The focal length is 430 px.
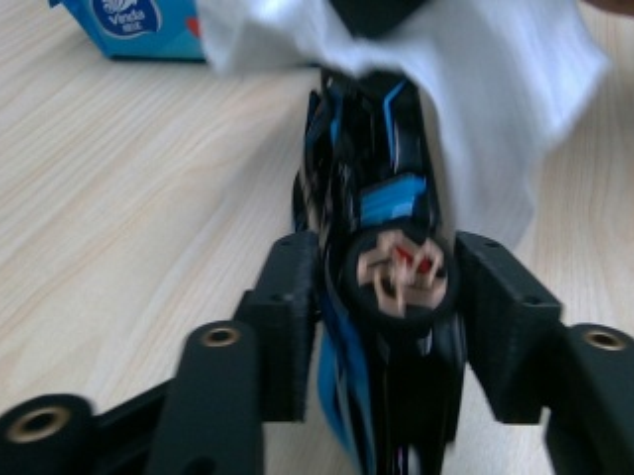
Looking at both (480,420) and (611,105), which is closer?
(480,420)

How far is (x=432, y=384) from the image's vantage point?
6.9 cm

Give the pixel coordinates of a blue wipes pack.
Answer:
(139, 24)

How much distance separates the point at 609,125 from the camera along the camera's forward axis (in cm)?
19.9

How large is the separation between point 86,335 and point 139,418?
9.7 cm

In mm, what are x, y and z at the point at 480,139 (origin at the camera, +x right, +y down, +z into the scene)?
(46, -27, 117)

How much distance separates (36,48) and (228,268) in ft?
0.688

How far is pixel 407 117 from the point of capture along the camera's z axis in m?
0.090

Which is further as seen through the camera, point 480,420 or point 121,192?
point 121,192

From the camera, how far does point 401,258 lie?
7.2 centimetres

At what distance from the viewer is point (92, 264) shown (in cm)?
16.5

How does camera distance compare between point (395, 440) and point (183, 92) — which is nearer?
point (395, 440)

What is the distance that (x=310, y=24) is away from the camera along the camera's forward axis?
0.112 metres

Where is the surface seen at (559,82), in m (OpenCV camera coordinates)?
(0.063, -0.041, 0.108)

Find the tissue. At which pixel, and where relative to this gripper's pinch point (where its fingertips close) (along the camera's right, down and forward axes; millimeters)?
[480,80], offset (27, -50, 0)

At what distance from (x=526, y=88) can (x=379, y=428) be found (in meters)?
0.091

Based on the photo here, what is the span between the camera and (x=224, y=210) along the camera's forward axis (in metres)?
0.178

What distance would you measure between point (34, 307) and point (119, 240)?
36mm

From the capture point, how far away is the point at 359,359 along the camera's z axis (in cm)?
7.0
